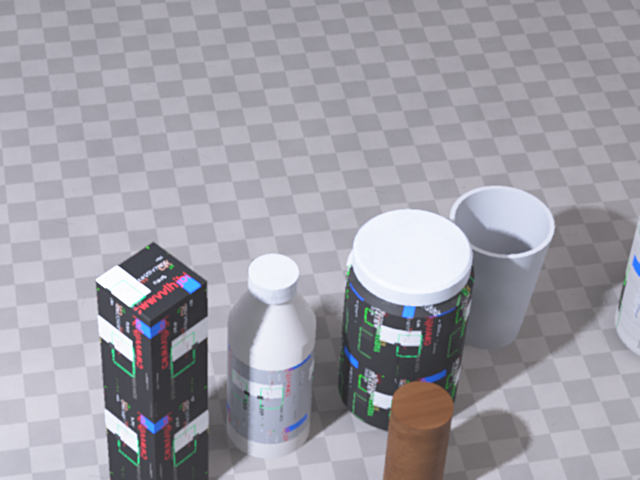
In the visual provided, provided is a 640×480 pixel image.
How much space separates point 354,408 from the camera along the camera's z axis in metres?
1.103

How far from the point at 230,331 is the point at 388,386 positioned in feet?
0.375

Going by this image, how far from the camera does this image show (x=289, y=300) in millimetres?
1009

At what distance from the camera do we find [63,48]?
138.5cm

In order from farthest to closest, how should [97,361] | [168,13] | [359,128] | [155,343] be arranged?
[168,13], [359,128], [97,361], [155,343]

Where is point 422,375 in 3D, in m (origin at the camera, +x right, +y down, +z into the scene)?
(0.065, 0.086, 1.062)

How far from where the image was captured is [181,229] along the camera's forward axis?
1.236 m

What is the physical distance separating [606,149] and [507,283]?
0.853 ft

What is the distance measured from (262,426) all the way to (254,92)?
0.377 m

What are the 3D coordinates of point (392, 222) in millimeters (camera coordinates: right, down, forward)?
(46, -11, 1053)

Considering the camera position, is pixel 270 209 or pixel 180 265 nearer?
pixel 180 265

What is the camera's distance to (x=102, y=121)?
1.320 meters

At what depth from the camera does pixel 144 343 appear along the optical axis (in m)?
0.930

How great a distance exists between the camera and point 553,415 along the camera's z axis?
112.3cm

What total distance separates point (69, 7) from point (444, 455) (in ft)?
1.931

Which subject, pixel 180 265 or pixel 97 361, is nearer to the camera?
pixel 180 265

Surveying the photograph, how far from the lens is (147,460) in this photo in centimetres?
100.6
